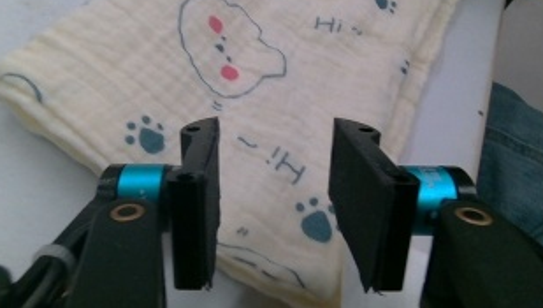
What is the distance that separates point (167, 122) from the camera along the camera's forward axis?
13.9cm

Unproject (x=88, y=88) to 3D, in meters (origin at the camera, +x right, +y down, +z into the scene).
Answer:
(-0.064, -0.023, 0.127)

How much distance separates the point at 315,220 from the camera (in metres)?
0.13

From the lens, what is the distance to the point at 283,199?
14.0cm

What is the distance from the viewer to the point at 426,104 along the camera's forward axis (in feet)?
0.64

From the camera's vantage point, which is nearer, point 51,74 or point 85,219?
point 85,219

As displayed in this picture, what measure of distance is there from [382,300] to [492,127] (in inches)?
10.17

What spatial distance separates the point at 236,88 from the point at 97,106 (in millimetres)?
62

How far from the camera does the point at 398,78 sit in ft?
0.66

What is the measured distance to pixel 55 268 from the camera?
0.196 feet

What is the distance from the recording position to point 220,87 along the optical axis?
0.535 ft

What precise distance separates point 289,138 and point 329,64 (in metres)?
0.06

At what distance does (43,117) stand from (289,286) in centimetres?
9.5

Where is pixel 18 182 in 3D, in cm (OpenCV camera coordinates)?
(-8.5, 1.0, 12.2)

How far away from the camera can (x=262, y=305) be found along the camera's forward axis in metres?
0.12

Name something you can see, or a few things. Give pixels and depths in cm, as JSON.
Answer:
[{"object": "cloth", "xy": [253, 71], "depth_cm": 17.6}]

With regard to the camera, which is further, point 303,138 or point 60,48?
point 303,138

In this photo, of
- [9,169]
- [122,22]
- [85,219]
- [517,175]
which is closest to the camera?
[85,219]
